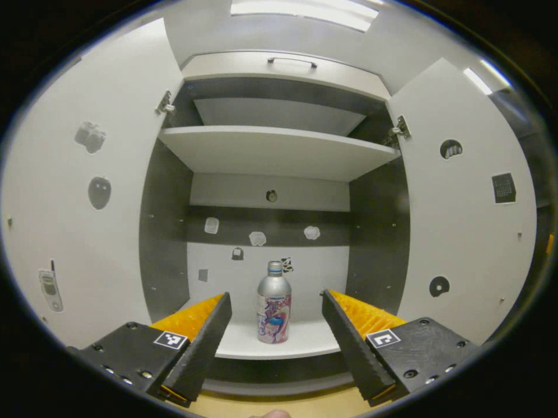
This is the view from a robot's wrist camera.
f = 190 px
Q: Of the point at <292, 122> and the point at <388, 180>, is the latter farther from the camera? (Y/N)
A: N
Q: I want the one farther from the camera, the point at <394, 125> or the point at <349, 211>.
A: The point at <349, 211>
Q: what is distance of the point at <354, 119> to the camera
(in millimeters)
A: Approx. 445 millimetres
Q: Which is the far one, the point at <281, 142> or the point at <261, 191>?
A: The point at <261, 191>
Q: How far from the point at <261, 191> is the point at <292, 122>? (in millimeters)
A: Approx. 246 millimetres
